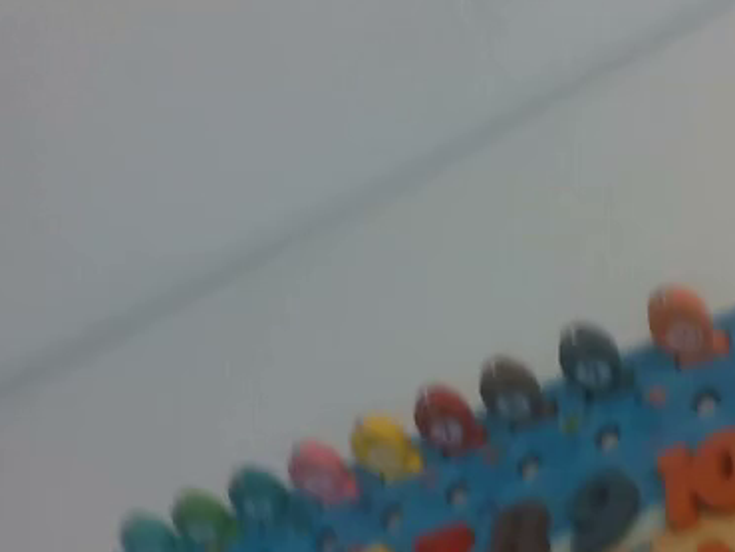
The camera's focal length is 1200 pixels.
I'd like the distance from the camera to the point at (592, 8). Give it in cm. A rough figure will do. Approximately 77 cm
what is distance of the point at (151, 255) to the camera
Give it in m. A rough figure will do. Approximately 0.95 m
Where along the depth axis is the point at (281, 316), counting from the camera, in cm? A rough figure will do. Approximately 84 cm
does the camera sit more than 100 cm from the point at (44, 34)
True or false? False
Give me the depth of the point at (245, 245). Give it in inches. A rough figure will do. Approximately 37 in
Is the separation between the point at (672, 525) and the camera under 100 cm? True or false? True
